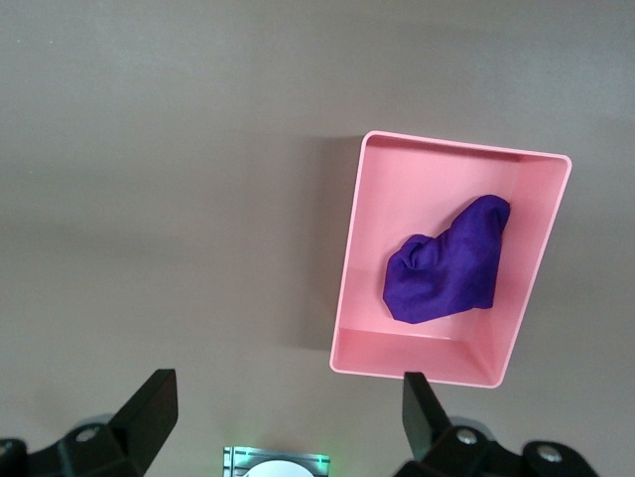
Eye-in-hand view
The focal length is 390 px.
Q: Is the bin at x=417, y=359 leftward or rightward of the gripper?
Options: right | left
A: right
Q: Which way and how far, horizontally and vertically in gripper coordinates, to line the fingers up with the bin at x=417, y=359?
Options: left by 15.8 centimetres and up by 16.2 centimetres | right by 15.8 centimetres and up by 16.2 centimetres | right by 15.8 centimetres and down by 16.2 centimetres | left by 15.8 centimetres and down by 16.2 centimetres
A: right by 15.8 centimetres and down by 16.2 centimetres
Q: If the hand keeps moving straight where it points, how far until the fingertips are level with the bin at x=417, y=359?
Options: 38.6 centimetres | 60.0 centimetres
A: 38.6 centimetres
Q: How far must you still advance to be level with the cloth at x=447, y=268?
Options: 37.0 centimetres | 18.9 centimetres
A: 37.0 centimetres
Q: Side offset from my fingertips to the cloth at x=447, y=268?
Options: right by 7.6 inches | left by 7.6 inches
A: right by 7.6 inches
